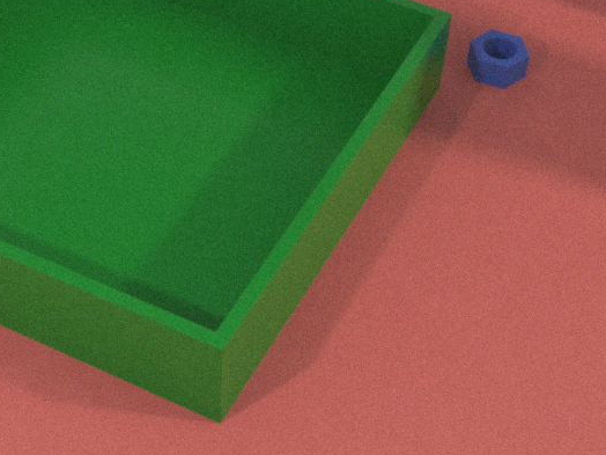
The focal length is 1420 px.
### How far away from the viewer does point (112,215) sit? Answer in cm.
Approx. 76.6 cm

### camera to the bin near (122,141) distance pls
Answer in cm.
Approx. 80.6 cm

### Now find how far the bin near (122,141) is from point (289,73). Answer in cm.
Approx. 11.6 cm

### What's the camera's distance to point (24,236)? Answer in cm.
Approx. 75.2 cm

